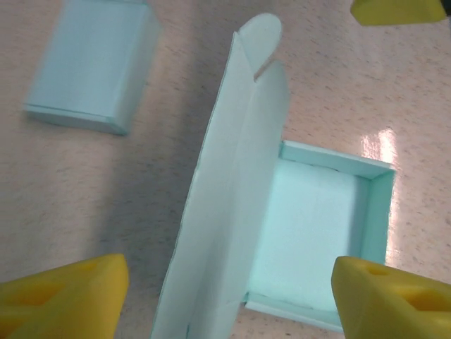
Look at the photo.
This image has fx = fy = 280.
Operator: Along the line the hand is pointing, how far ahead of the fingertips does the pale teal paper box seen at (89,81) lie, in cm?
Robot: 23.2
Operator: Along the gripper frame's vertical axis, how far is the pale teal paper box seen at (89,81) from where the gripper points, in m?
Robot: 0.024 up
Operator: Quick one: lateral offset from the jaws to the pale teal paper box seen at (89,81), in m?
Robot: 0.151 left
